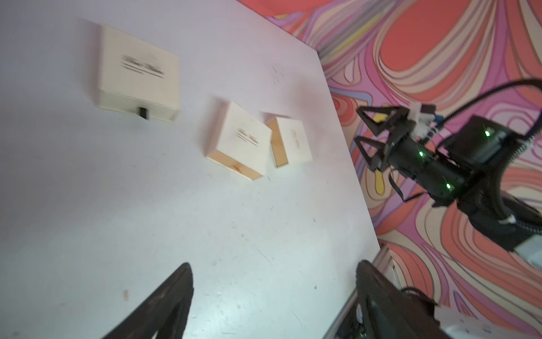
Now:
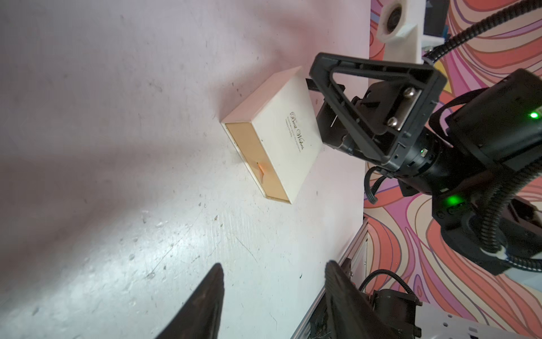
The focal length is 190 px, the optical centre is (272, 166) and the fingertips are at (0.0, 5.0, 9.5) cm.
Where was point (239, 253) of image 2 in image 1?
[258, 257]
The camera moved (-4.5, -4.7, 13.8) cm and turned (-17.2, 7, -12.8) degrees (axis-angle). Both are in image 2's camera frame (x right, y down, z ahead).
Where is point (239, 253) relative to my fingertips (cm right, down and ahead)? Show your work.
In image 1: (258, 257)
Lens distortion: small
With the camera's turn undone = (258, 257) rotated by (17.2, -7, 12.8) degrees = (224, 188)
Parallax in y = 188 - 253 = -65 px
Pixels from centre = 188 - 166 = 22 px
Depth = (focal length * move down - pixels from centre * move ahead) / parallax = (190 * (-4.7) - 22 * 13.8) / (-65) = (-893 - 303.6) / (-65) = -1196.6 / (-65) = 18.4 cm
Right of the camera ≈ -3.2 cm
Down from the camera ≈ 7.9 cm
Offset = (right, down, depth) - fingertips = (-3.2, 7.9, 18.4) - (0.0, 5.0, 9.5) = (-3.2, 2.9, 8.9) cm
If I closed now, would that point be between the fingertips? no
